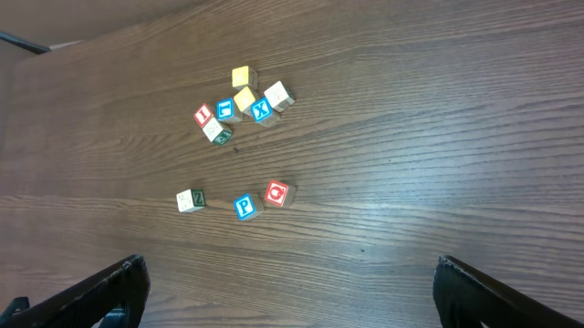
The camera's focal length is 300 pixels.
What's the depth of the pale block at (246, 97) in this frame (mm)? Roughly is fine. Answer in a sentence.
Measured from the camera, the pale block at (246, 97) is 452 millimetres away.
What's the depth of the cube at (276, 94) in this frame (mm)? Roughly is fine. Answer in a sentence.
Measured from the camera, the cube at (276, 94) is 431 millimetres away.
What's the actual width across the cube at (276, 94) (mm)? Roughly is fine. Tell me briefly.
The width of the cube at (276, 94) is 33 millimetres.
